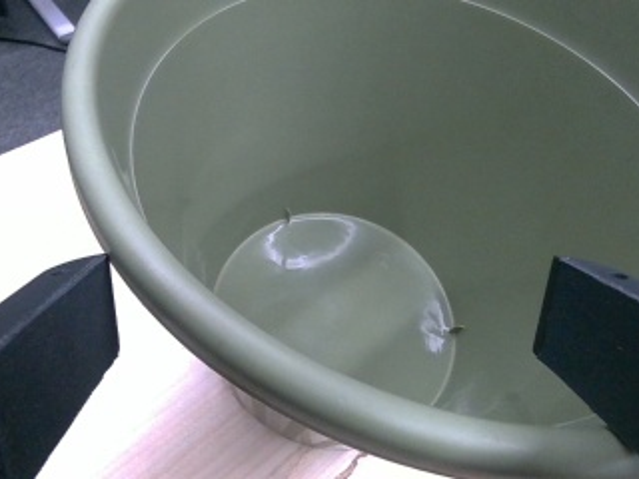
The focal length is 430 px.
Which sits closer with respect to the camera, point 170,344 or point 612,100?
point 612,100

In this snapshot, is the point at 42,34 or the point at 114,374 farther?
the point at 42,34

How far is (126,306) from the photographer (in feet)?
0.904

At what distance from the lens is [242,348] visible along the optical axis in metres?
0.077

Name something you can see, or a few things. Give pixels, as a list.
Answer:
- bucket (194, 300)

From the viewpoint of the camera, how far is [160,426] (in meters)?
0.242

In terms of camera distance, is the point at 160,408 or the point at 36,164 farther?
the point at 36,164

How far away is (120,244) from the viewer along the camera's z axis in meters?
0.085

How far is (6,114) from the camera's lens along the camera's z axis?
1.214 meters

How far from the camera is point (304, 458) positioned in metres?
0.245

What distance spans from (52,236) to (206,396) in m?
0.161

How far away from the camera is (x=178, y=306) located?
80 mm

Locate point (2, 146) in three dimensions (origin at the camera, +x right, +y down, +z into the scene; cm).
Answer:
(-90.0, -26.4, 115.3)

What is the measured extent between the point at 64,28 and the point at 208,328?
1687 millimetres

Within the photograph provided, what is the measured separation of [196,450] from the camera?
239 millimetres

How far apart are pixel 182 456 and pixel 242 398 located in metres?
0.045

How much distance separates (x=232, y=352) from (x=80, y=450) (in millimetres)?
213

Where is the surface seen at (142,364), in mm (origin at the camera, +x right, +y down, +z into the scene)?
(-109, 77, 258)
